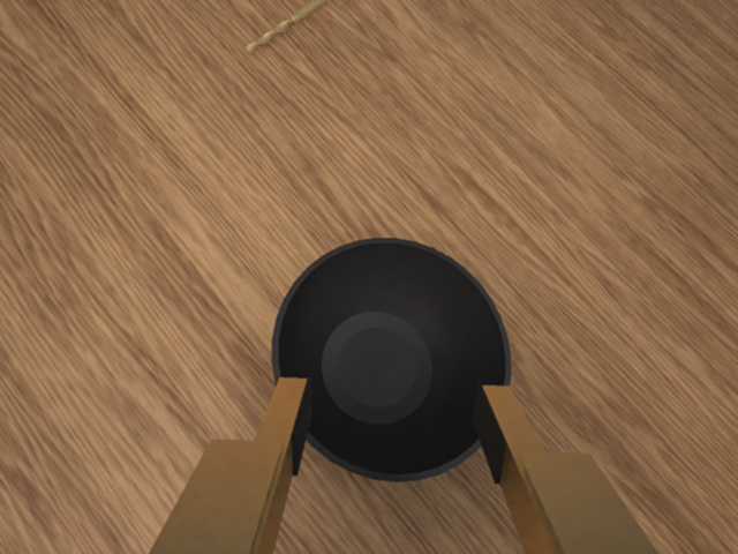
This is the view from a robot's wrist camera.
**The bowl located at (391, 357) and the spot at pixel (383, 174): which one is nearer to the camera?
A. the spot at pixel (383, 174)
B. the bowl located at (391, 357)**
B

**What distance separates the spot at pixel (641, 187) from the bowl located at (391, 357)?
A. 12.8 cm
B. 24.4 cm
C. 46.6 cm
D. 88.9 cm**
B

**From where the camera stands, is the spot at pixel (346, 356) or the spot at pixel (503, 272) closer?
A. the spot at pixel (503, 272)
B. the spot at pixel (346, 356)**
B

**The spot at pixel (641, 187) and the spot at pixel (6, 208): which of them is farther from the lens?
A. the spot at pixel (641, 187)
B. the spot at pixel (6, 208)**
A

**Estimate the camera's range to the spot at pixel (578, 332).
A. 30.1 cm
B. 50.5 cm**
A

